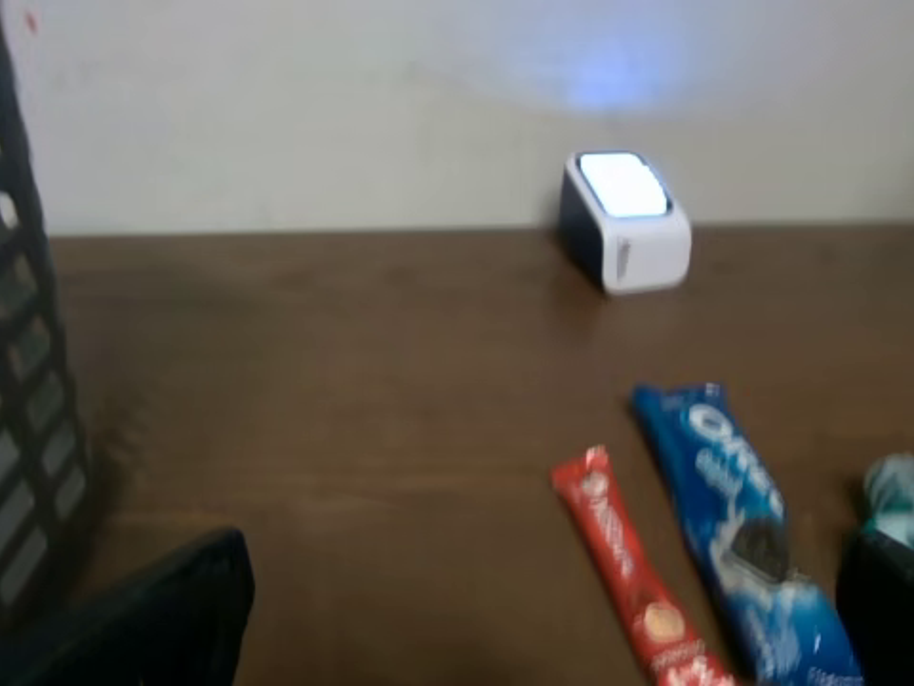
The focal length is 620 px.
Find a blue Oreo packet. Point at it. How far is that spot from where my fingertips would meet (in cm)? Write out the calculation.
Where the fingertips would meet: at (535, 563), depth ≈ 9.5 cm
Blue Oreo packet: at (785, 620), depth ≈ 25.5 cm
Ahead = object depth − fingertip depth = 25.5 − 9.5 = 16.0 cm
Right of the fingertips ≈ 10.2 cm
Down from the fingertips ≈ 8.1 cm
Distance = √(ahead² + right² + down²) = √(16.0² + 10.2² + 8.1²) = 20.6 cm
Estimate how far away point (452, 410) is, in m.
0.382
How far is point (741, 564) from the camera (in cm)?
28.0
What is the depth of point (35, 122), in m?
0.474
